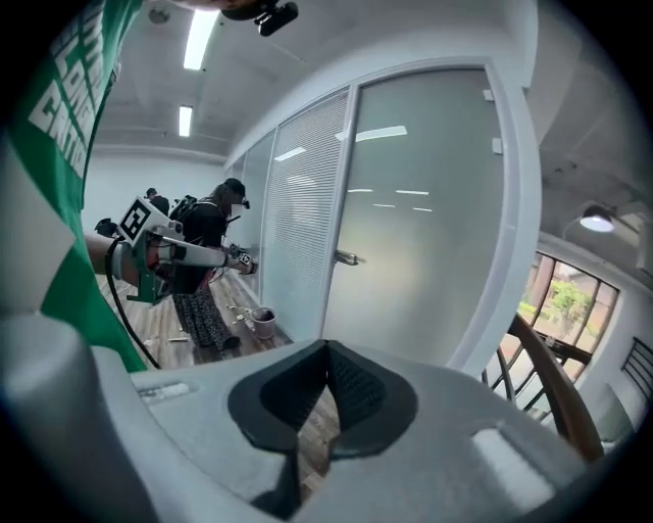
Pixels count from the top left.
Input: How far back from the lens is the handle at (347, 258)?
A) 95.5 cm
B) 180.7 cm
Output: A
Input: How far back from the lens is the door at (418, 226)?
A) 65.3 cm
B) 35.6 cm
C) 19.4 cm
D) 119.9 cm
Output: A
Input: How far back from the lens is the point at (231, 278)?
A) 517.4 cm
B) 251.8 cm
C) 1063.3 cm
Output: B
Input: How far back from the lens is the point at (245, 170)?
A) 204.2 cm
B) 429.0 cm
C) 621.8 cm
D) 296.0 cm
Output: A
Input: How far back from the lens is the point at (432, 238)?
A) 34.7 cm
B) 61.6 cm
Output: B
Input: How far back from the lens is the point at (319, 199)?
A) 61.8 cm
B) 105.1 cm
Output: B
